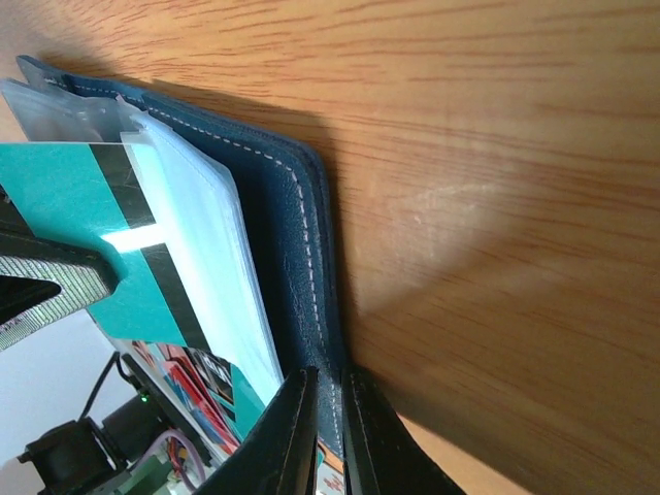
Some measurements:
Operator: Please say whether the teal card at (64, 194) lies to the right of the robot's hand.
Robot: no
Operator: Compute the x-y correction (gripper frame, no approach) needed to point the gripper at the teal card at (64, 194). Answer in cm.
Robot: left by 7.7 centimeters; up by 3.4 centimeters
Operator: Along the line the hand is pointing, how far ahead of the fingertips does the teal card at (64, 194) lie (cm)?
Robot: about 4.0 centimeters
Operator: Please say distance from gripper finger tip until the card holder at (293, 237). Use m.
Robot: about 0.041 meters
